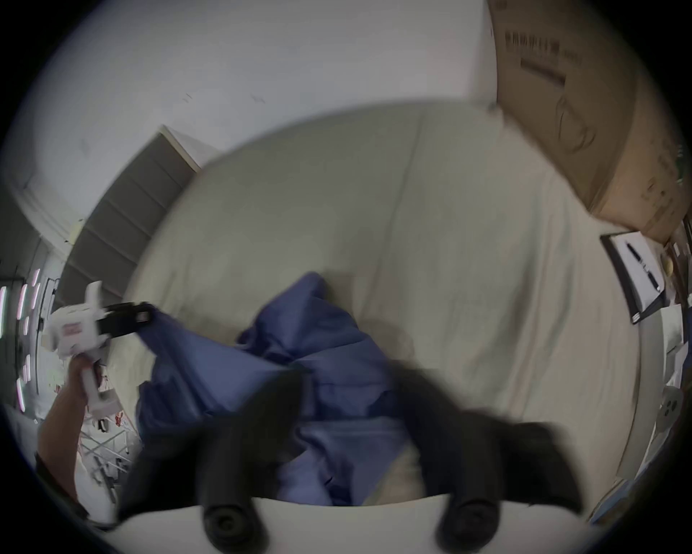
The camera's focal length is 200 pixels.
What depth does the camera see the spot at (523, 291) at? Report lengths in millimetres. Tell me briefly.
About 178 mm.
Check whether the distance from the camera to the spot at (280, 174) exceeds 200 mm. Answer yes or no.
Yes
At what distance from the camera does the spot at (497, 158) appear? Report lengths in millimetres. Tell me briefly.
The depth is 280 mm.
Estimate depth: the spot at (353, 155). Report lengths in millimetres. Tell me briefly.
It's about 383 mm away.
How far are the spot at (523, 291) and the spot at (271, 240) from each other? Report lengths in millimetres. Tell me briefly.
approx 369 mm
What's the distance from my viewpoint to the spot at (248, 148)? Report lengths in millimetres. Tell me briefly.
659 mm.
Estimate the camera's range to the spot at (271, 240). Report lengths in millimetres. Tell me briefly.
About 327 mm.
